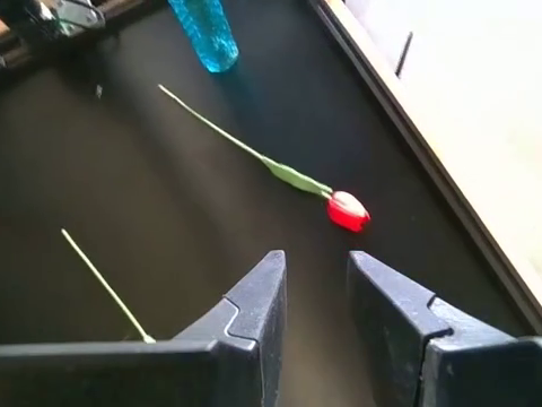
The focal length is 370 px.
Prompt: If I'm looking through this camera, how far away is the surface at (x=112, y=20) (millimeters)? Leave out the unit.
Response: 557

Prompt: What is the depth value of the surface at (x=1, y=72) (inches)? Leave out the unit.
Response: 21.9

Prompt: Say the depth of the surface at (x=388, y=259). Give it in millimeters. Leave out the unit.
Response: 407

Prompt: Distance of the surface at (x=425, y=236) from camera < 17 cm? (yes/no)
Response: no

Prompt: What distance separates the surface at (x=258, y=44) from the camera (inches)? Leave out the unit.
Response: 20.5

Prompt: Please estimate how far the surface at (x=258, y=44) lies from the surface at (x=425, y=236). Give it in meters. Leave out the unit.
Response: 0.344

